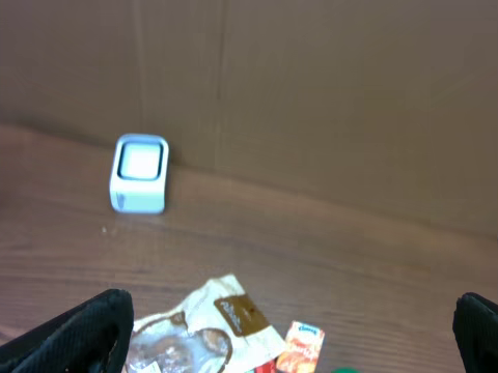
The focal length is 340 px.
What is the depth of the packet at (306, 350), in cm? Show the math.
Real size ≈ 4.6 cm
Edge pixels: (288, 346), (318, 354)
Size in the image = √((318 − 288)² + (354 − 346)²) = 31 px
Distance = focal length × real size / size in the image = 340 × 4.6 / 31 = 50.5 cm
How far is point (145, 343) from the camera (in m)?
0.446
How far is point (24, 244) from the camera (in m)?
0.529
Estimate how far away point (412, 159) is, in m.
0.641
